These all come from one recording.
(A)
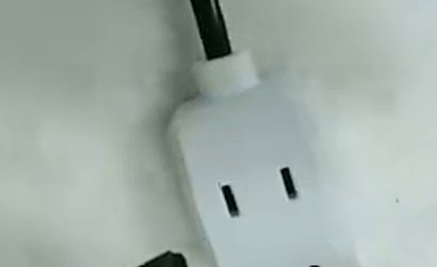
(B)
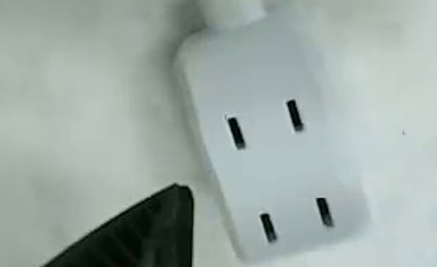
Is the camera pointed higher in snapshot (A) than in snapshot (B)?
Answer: yes
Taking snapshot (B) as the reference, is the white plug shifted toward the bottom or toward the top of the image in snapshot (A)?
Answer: toward the bottom
